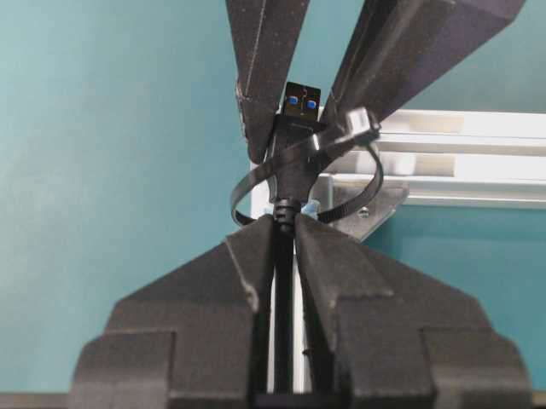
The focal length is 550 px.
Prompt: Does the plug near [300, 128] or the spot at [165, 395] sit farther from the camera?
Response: plug near [300, 128]

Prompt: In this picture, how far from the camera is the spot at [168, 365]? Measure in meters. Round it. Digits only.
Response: 0.07

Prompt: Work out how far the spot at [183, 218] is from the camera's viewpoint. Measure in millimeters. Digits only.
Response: 220

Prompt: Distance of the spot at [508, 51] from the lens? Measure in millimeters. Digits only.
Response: 246

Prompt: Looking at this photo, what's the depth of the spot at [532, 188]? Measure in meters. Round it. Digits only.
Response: 0.20

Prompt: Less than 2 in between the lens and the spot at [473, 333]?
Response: nope

